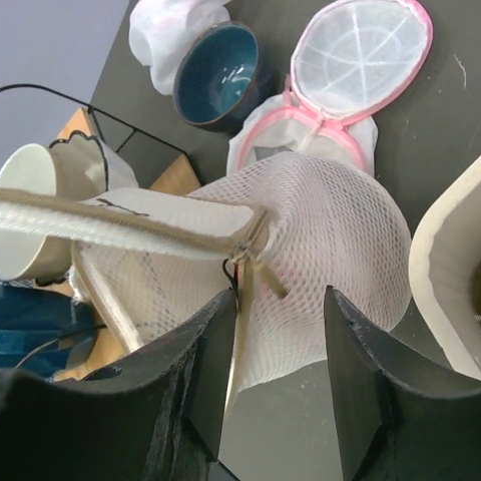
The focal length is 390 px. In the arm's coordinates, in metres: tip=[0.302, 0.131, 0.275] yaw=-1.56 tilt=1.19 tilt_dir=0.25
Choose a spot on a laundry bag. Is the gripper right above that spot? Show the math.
Laundry bag: at (362, 50)
Going straight down, the gripper lands at: (424, 326)
Offset right in the image ≈ -0.040 m
Offset up in the image ≈ 0.313 m
Image right, in the arm's axes = (cos(yaw), sin(yaw)) = (cos(-1.56), sin(-1.56)) = (0.011, -1.000)
Image up, in the arm's axes = (-sin(yaw), cos(yaw)) = (1.000, 0.011)
Move = offset right × image right + offset up × image up = -0.040 × (0.011, -1.000) + 0.313 × (1.000, 0.011) = (0.313, 0.043) m
New position = tip + move = (0.302, 0.131) + (0.313, 0.043) = (0.615, 0.174) m
Distance to move = √(0.313² + 0.043²) = 0.316 m
Lined up (within 0.02 m)? 0.316 ≥ 0.02, so no
